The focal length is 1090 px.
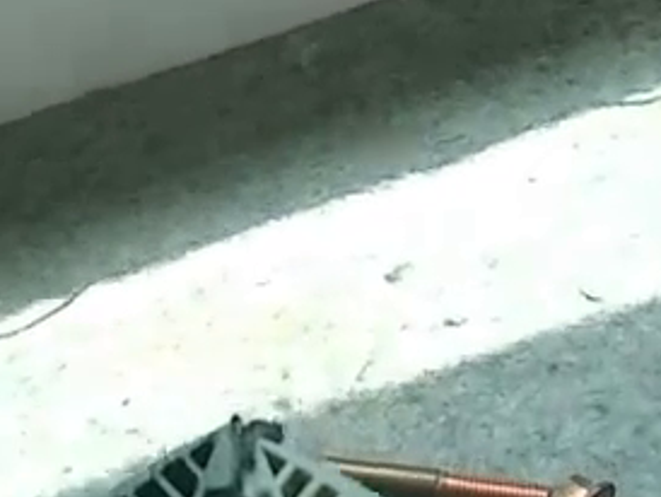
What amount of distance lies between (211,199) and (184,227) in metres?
0.02

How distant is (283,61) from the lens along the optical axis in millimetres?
477

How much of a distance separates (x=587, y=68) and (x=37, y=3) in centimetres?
22.6

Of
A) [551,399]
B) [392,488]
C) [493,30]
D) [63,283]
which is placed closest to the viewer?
[392,488]

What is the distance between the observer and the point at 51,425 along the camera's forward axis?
1.108ft

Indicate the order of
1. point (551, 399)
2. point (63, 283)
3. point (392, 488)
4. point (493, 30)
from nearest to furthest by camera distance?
1. point (392, 488)
2. point (551, 399)
3. point (63, 283)
4. point (493, 30)

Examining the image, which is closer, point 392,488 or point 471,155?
point 392,488

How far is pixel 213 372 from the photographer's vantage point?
0.34 m

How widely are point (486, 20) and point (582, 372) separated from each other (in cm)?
20.4

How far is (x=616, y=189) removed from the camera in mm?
375

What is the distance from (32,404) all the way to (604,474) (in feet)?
0.58

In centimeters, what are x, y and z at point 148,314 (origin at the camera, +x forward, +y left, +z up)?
(36.8, 6.2, -2.3)

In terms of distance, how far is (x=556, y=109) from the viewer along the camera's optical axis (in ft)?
1.36

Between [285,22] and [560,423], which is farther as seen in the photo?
[285,22]

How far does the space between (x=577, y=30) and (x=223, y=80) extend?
0.15 m

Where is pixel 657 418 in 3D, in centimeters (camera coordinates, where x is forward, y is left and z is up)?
(30.0, -9.0, -4.7)

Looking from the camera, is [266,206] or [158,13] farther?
[158,13]

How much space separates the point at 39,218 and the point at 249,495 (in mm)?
322

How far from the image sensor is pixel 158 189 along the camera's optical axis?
1.385 feet

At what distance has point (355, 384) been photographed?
12.92 inches

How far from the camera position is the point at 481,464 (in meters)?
0.30

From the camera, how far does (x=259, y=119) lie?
17.54 inches

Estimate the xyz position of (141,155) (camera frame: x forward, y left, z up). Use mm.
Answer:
(441, 77, 38)
